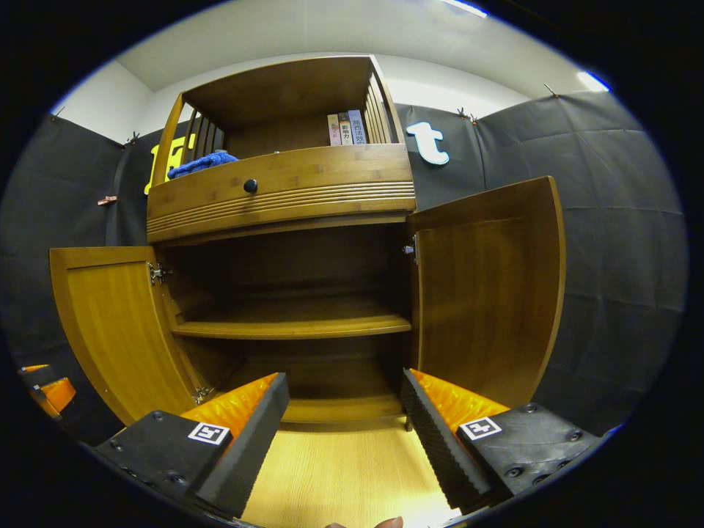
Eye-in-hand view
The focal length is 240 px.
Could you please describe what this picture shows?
A wide-angle view past a gripper's two jaws shows a wooden cabinet with its doors wide open and empty shelves inside, set against dark fabric-covered walls.
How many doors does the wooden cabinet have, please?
The cabinet has two doors.
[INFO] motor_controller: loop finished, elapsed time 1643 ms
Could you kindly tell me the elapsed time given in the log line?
1643 ms
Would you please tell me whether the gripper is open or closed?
It is open.
What's the camera's distance to the cabinet at (287, 191), in centimetres? Leave out the unit.
38.3
